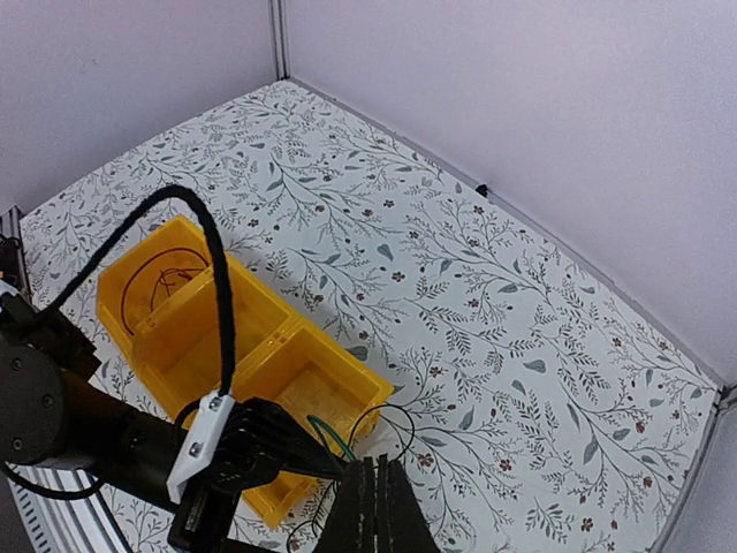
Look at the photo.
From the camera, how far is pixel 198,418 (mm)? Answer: Approx. 165 mm.
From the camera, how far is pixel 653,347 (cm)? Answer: Approx. 46.9 cm.
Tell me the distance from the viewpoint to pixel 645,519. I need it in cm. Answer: Approx. 32.6 cm.
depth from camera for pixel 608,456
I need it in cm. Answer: Approx. 37.9 cm.
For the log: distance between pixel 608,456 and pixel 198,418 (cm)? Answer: Approx. 45.3 cm.
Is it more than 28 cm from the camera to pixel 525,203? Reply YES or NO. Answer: YES.
